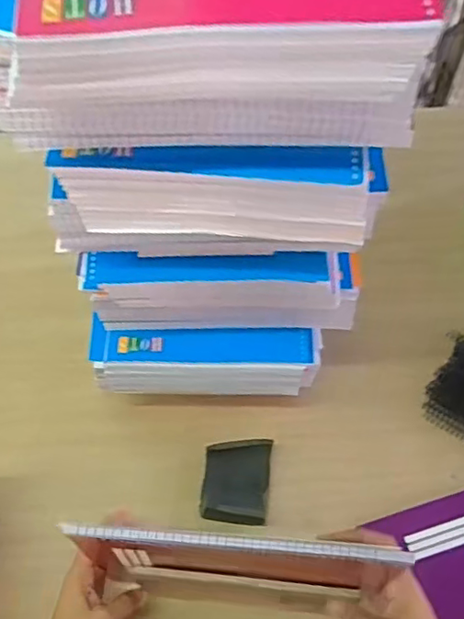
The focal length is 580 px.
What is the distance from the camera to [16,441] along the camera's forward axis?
68.3cm

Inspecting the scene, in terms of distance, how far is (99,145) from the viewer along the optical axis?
1.312 feet

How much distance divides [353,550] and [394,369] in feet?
1.176

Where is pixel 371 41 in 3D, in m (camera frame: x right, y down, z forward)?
(0.067, -0.119, 0.326)

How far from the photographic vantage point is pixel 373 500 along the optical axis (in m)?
0.620

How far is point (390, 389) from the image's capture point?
0.697m

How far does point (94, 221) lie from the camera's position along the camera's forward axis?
17.41 inches

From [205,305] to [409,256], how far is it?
39.0cm

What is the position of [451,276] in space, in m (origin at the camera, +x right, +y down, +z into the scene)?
(0.289, -0.027, 0.806)

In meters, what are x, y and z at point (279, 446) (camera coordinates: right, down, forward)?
(0.057, 0.169, 0.666)

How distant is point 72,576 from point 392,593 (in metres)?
0.281

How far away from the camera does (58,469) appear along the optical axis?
654mm

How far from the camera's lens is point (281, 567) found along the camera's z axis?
1.576 ft

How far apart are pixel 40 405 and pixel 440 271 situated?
549mm

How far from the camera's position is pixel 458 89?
2.309 metres

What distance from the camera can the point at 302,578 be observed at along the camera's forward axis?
18.61 inches
